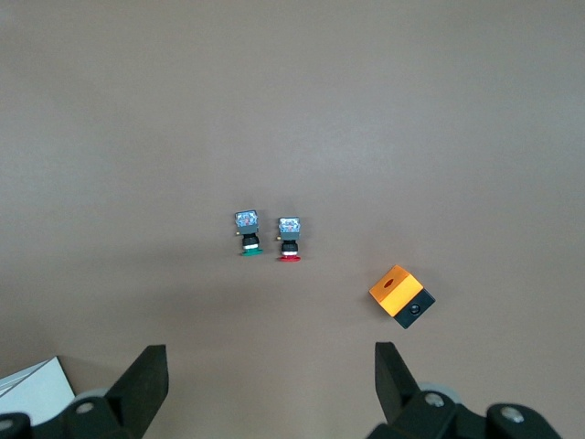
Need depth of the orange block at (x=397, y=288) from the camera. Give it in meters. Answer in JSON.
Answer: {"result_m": 0.580}
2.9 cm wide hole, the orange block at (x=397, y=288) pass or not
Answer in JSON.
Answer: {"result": false}
